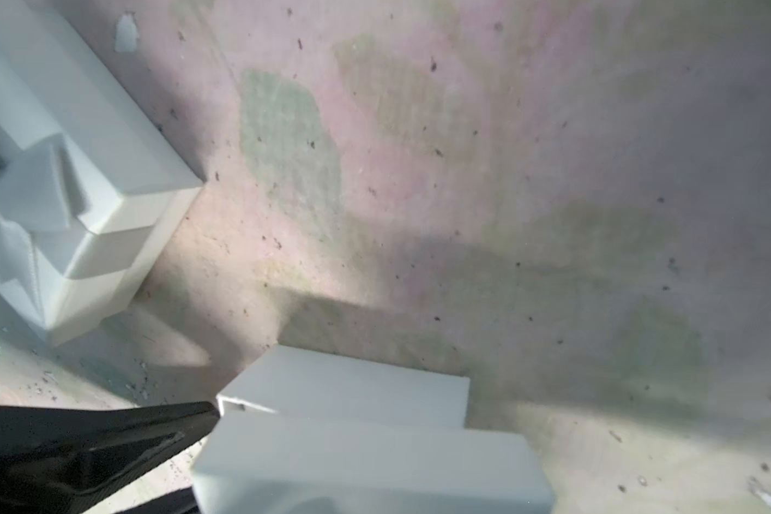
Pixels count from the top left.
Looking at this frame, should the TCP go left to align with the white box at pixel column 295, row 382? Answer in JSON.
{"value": true}
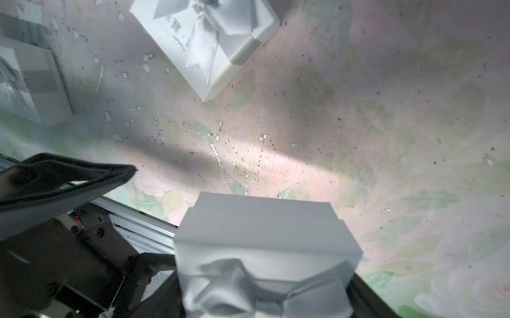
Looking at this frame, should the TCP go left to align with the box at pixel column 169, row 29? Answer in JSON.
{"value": true}
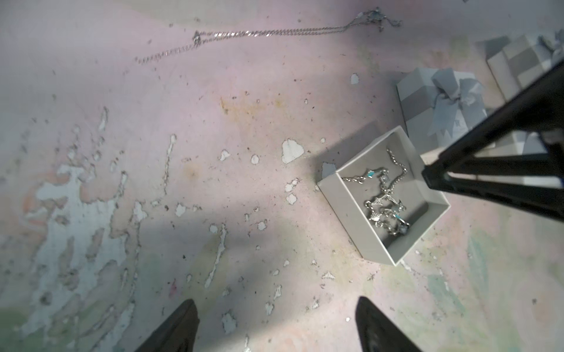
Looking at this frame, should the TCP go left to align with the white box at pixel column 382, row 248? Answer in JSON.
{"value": false}
